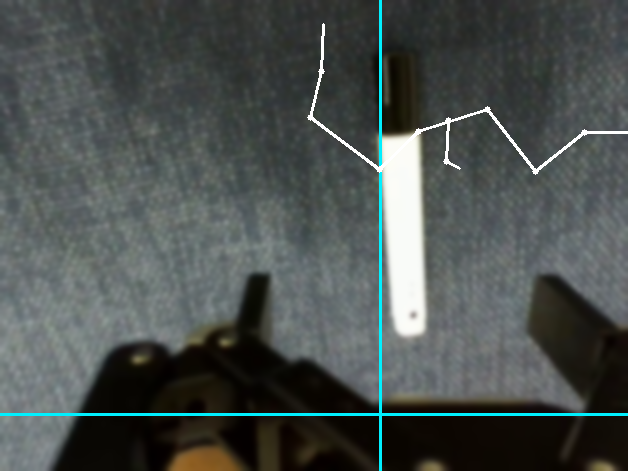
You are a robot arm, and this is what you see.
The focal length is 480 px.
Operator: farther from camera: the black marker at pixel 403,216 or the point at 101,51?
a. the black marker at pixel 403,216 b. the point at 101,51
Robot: a
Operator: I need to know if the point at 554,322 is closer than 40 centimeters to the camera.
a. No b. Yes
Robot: b
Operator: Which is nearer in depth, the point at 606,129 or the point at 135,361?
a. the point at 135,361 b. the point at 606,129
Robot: a
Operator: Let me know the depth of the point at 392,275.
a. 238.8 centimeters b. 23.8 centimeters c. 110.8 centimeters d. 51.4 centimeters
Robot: b
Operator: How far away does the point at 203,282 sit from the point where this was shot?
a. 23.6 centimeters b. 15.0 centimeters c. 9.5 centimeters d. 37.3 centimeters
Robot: a
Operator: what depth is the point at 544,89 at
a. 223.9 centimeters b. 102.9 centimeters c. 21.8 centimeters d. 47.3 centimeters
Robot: c
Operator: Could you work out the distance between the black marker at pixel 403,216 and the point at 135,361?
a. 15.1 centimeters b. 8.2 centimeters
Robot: a
